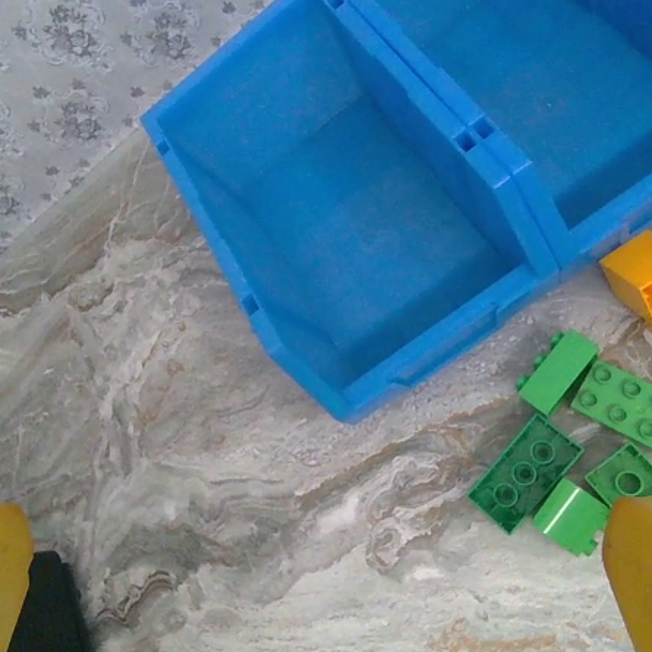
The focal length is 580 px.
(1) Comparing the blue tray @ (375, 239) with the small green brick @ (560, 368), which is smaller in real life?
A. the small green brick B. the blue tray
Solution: A
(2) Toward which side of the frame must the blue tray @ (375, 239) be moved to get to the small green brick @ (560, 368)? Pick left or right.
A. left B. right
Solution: B
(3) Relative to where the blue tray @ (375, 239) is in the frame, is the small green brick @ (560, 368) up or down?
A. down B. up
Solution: A
